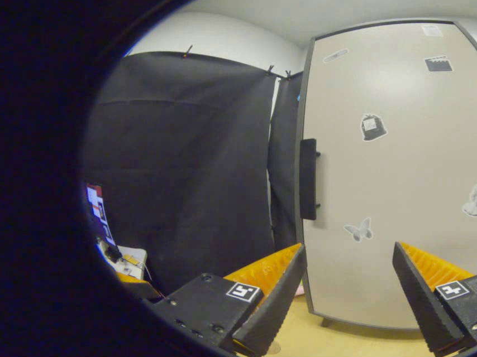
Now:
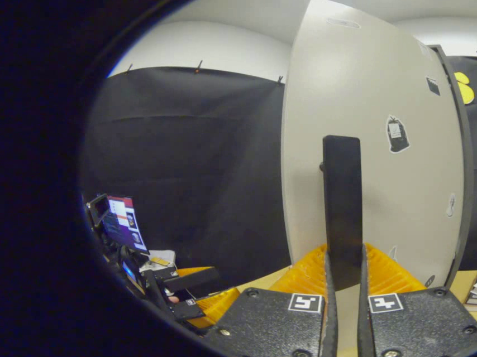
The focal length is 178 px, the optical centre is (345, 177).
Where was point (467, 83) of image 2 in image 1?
hidden
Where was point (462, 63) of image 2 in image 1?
hidden
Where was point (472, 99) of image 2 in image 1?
hidden
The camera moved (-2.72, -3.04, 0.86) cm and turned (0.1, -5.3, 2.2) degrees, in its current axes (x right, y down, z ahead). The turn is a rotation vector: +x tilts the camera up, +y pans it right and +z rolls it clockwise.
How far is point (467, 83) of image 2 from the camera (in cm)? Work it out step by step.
Same point in image 1: hidden, so can't triangulate
Depth by eye ~ 64.9 cm
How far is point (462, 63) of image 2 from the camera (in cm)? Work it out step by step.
Same point in image 1: hidden, so can't triangulate
Depth by eye ~ 62.7 cm
